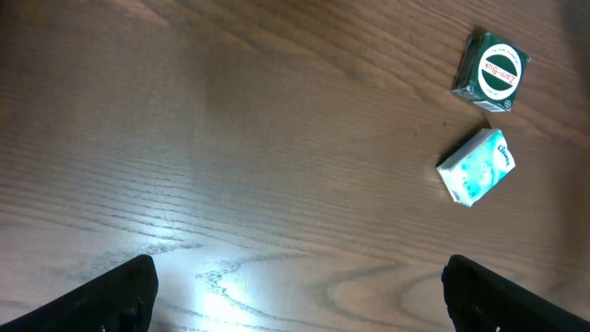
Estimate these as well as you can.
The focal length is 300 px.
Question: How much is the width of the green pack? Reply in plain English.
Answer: 2.7 inches

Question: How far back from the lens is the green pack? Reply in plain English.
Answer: Close to 12.1 inches.

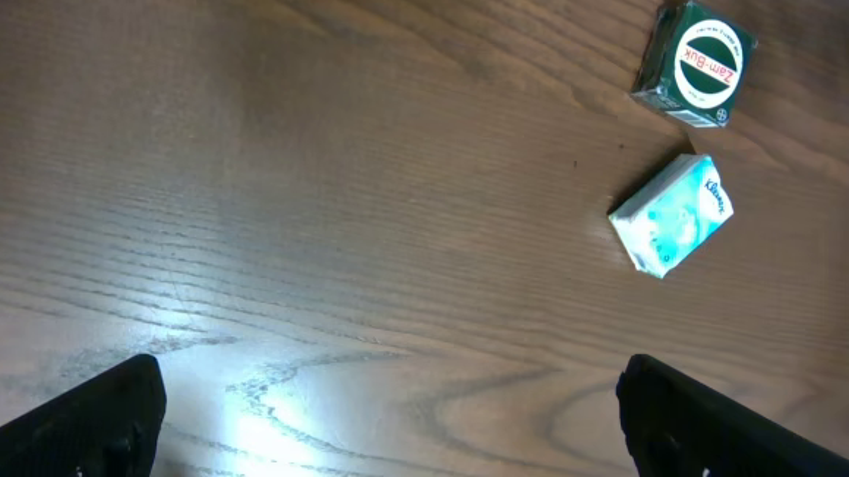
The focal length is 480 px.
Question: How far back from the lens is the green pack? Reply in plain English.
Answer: Close to 12.0 inches.

